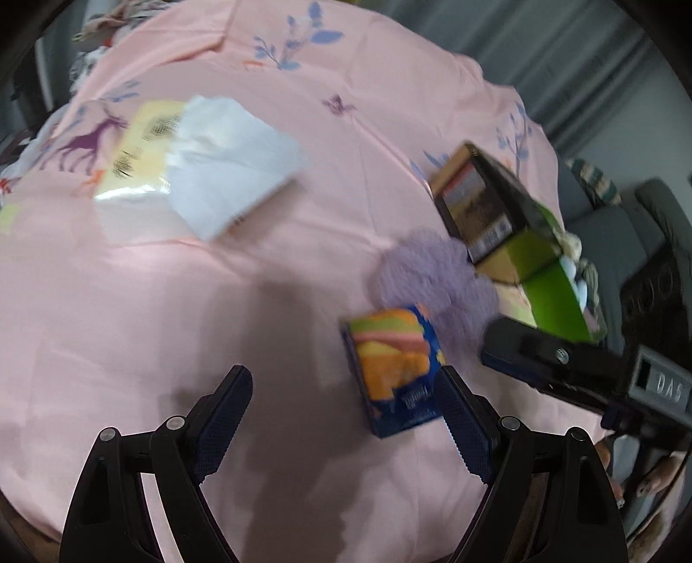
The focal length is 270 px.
camera range to the point at (257, 419):
12.7 centimeters
camera range to the point at (323, 78):
37.9 centimeters
camera range to the point at (304, 477):
12.0 centimeters
camera range to the point at (265, 172):
13.0 centimeters
camera range to the point at (378, 284):
20.3 centimeters
camera range to the point at (426, 491):
14.0 centimeters
est. distance the point at (323, 78) to the point at (140, 199):
45.6 centimeters
